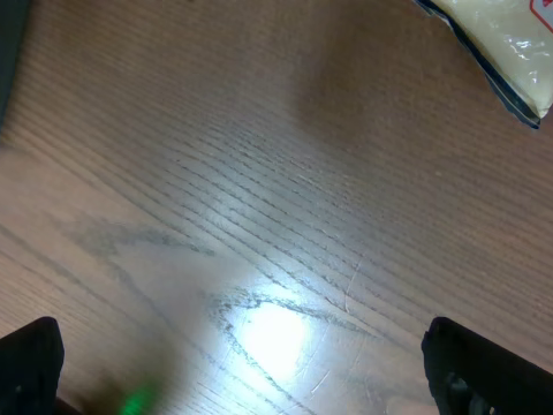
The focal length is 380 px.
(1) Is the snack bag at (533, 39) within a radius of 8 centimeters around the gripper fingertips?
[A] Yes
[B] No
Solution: [B] No
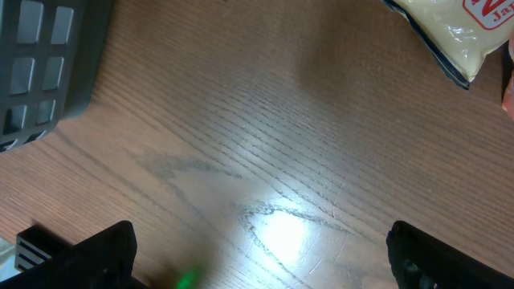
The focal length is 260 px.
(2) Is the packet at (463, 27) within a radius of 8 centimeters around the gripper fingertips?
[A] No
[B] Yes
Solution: [A] No
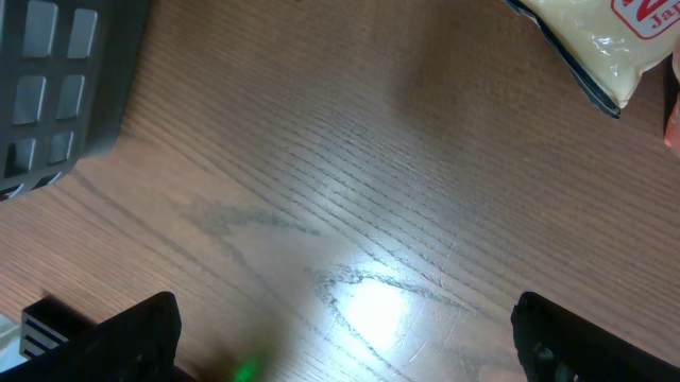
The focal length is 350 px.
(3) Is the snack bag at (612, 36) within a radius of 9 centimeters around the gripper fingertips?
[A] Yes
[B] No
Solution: [B] No
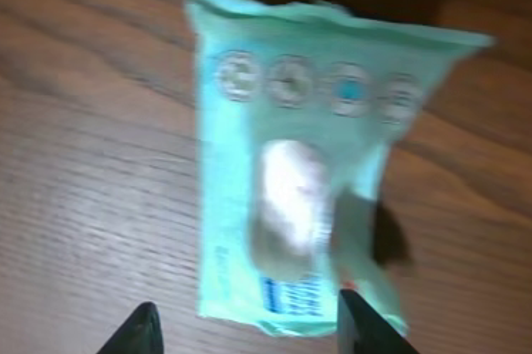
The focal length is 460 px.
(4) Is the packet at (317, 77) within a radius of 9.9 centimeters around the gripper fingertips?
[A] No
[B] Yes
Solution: [B] Yes
